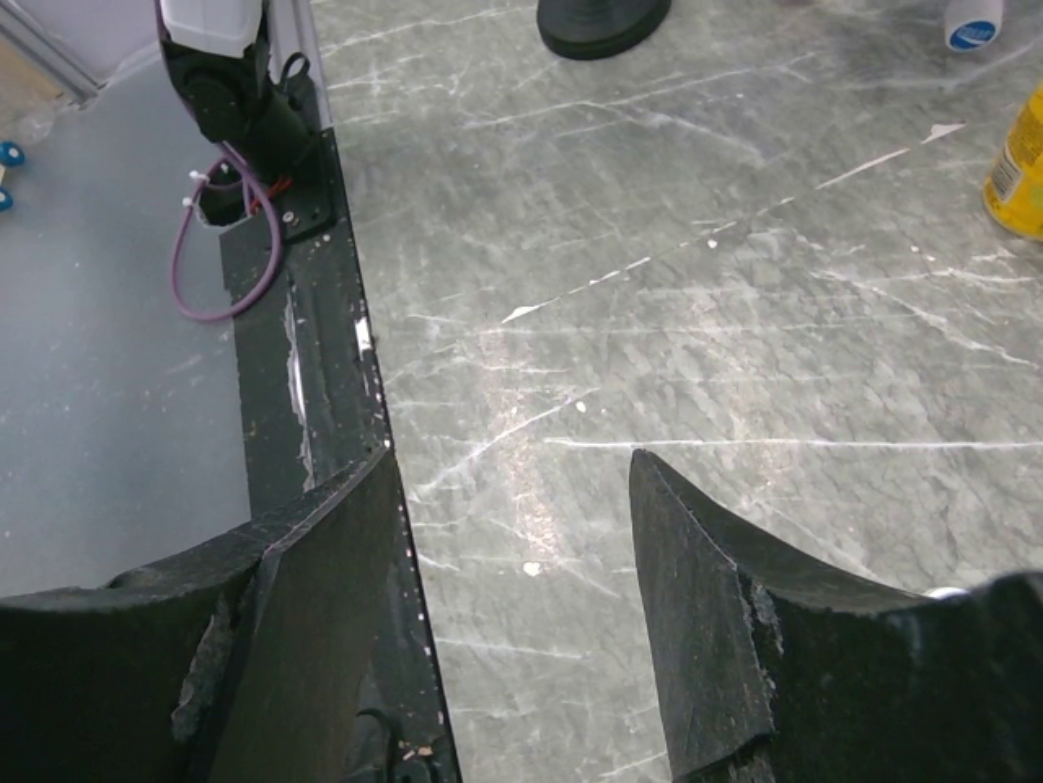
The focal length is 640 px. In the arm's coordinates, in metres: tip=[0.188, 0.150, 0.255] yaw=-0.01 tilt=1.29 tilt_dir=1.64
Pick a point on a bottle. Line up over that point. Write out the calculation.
Bottle: at (1012, 194)
Spot straight below the gripper: (653, 583)
Gap right in the picture ≈ 0.220 m
Gap up in the picture ≈ 0.199 m
Picture right, in the arm's axes = (cos(yaw), sin(yaw)) = (cos(-0.01), sin(-0.01)) = (1.000, -0.010)
Picture up, in the arm's axes = (-sin(yaw), cos(yaw)) = (0.010, 1.000)
Move = gap right × picture right + gap up × picture up = 0.220 × (1.000, -0.010) + 0.199 × (0.010, 1.000) = (0.222, 0.197) m
Target = tip + move = (0.188, 0.150) + (0.222, 0.197) = (0.410, 0.347) m
Length of the move = √(0.222² + 0.197²) = 0.297 m
Lined up to begin with (within 0.02 m)? 0.297 ≥ 0.02, so no
